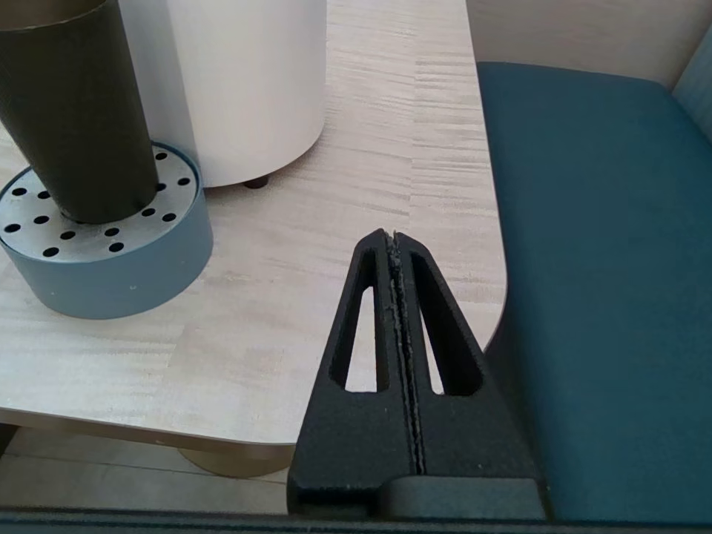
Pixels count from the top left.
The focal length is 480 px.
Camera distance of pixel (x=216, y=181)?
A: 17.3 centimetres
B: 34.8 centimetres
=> B
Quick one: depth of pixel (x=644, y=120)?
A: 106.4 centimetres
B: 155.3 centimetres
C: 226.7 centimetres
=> A
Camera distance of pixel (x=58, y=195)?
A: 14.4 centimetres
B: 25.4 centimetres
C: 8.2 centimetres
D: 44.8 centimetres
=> B
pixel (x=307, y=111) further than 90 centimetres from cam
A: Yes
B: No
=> B
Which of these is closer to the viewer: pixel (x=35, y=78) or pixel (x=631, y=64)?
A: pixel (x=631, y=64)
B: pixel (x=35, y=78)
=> B
